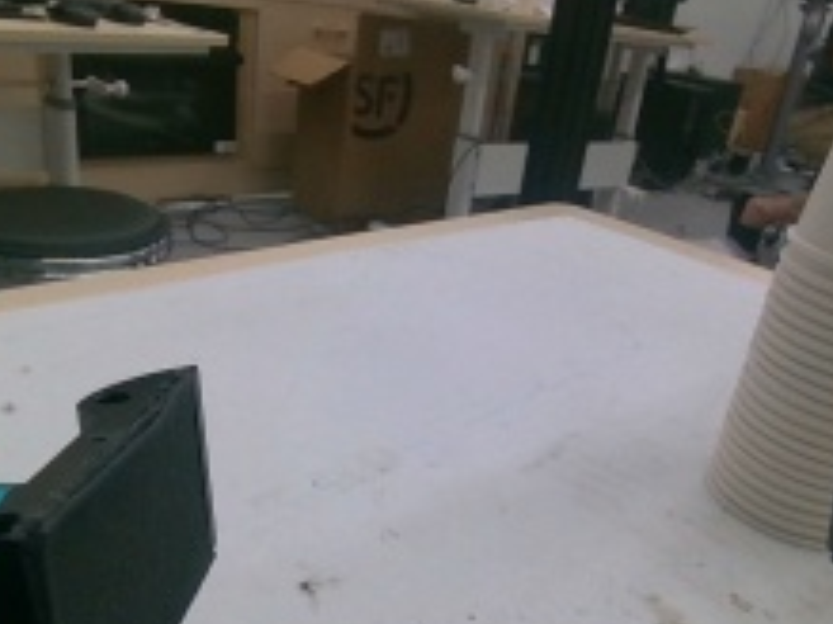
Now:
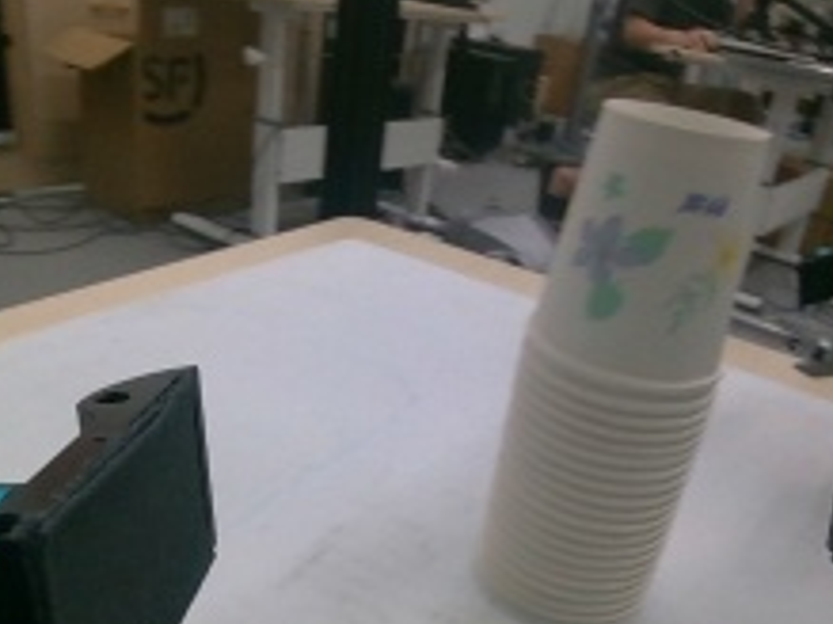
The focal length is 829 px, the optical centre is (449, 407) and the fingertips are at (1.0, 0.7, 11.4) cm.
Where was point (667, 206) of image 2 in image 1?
out of view
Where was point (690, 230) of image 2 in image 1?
out of view
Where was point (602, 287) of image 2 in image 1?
out of view
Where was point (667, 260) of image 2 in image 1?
out of view
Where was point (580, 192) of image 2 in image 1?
out of view
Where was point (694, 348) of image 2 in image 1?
out of view
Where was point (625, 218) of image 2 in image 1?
out of view
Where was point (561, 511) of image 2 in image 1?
[812, 416]
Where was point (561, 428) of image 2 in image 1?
[819, 330]
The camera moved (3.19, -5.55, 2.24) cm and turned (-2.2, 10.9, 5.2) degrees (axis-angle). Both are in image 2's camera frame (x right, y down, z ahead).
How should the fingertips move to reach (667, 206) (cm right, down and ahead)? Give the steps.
Same point in image 1: out of view, so can't triangulate
Depth: about 25.2 cm
Right of the camera = (x - centre x) * depth / focal length = (667 - 449) * 25.2 / 829 = 6.6 cm
Down from the camera = (y - centre y) * depth / focal length = (206 - 407) * 25.2 / 829 = -6.1 cm
From the fingertips = (right, down, depth) - fingertips = (6.6, -6.1, 25.2) - (1.0, 0.7, 11.4) = (5.6, -6.8, 13.8) cm
Between the fingers? no
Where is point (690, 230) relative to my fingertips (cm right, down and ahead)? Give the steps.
Same point in image 1: out of view, so can't triangulate
Depth: about 25.4 cm
Right of the camera = (x - centre x) * depth / focal length = (690 - 449) * 25.4 / 829 = 7.4 cm
Down from the camera = (y - centre y) * depth / focal length = (230 - 407) * 25.4 / 829 = -5.4 cm
From the fingertips = (right, down, depth) - fingertips = (7.4, -5.4, 25.4) - (1.0, 0.7, 11.4) = (6.4, -6.1, 14.0) cm
Between the fingers? no
